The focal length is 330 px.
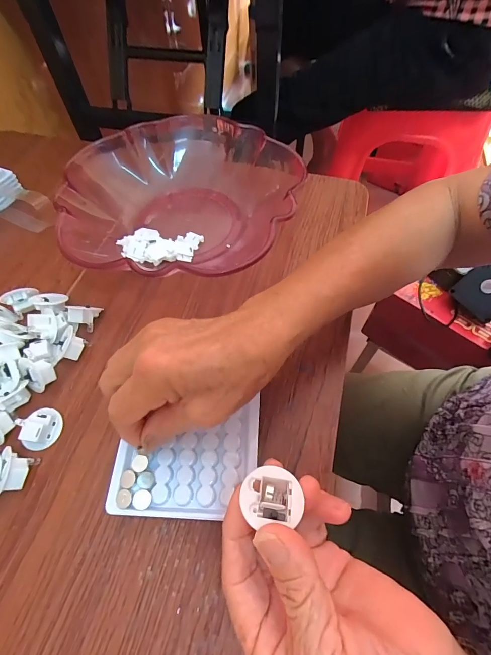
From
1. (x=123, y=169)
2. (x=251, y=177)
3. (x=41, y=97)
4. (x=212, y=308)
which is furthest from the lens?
(x=41, y=97)

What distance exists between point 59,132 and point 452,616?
88.9 centimetres

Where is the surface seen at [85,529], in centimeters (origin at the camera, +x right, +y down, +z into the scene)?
(-11.4, 14.5, 23.5)

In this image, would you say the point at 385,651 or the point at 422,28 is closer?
the point at 385,651

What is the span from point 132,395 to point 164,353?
0.098ft

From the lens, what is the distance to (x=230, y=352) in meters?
0.186

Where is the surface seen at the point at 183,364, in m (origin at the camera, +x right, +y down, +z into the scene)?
(-0.033, 0.020, 0.175)

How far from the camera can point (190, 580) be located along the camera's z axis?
22.0 cm

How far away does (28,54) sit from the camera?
0.543 metres

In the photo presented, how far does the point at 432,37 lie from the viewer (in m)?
0.539

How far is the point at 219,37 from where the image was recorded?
1.695ft

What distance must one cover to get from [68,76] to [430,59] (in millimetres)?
615

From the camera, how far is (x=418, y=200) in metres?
0.257

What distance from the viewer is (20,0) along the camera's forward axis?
0.468 m

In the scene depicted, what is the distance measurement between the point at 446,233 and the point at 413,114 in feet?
1.830

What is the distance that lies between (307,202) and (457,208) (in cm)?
18.9

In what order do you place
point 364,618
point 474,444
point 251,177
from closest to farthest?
point 364,618, point 474,444, point 251,177

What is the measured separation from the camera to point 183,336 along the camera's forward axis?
0.628ft

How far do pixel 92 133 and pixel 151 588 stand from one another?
734 millimetres

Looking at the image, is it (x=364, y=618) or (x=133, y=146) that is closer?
(x=364, y=618)

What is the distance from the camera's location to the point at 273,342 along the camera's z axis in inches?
7.63

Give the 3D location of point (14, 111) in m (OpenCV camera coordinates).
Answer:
(-0.423, -0.396, 0.602)

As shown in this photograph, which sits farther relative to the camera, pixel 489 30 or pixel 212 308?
pixel 489 30
